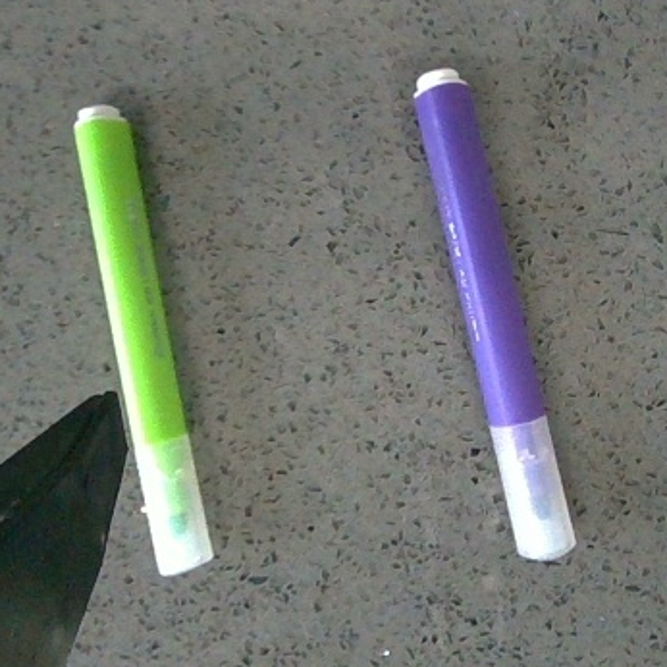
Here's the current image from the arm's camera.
0.2 m forward along the gripper axis — would that still leave it short of the purple pen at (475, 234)? (Y/N)
Answer:
N
From the wrist camera, does the purple pen show up left or right of the gripper?
Answer:
The purple pen? right.
